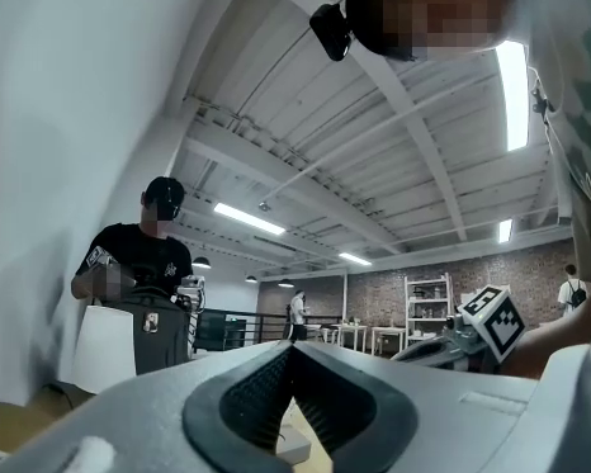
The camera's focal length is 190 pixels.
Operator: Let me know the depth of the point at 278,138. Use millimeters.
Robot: 2110 mm
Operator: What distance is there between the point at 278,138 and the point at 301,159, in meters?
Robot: 0.408 m
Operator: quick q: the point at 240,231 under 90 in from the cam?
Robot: No
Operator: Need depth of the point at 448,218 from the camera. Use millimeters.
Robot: 3201 mm
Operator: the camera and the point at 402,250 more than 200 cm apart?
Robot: Yes
